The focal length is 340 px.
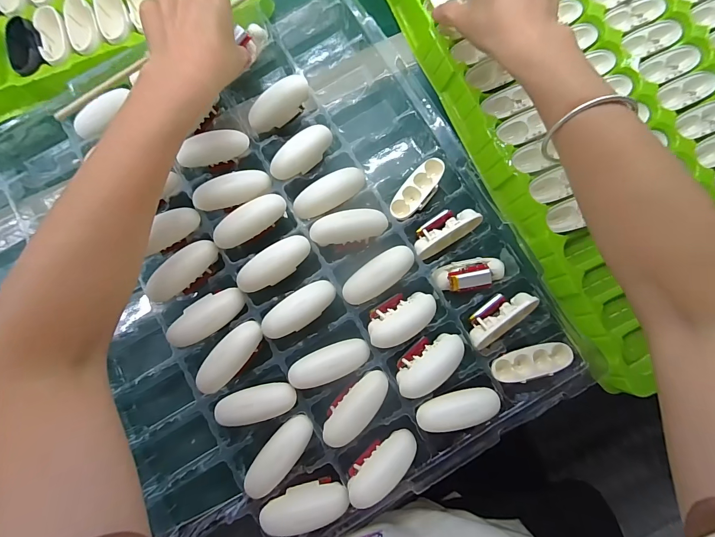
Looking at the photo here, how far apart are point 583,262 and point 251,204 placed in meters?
0.30

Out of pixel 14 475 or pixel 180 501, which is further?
pixel 180 501

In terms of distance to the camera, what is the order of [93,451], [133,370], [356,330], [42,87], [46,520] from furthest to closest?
[42,87] > [133,370] > [356,330] > [93,451] > [46,520]

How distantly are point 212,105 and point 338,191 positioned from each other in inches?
6.15

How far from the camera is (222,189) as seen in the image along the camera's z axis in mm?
294

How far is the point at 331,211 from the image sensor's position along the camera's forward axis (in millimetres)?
296

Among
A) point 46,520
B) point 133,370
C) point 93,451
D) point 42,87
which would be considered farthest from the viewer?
point 42,87

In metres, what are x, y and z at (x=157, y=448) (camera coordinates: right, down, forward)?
(-0.173, 0.155, 0.291)

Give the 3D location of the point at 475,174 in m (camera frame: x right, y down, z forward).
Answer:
(0.111, -0.088, 0.316)

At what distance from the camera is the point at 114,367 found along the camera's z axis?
30.1cm

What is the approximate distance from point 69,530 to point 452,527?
0.25 meters

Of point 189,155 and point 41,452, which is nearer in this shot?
point 41,452

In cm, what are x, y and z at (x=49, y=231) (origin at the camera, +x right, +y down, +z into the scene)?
(-17.5, -2.1, 19.1)

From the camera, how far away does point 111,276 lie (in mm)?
210

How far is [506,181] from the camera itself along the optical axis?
1.007ft

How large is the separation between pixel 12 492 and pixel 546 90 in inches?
15.29

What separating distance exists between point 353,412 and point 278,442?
0.205 feet

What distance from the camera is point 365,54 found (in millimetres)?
341

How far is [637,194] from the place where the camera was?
0.675 feet

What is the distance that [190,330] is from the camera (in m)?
0.28

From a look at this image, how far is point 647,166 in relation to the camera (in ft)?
0.66

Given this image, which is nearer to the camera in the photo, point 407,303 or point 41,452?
point 41,452

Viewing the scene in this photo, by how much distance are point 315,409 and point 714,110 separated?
467 mm
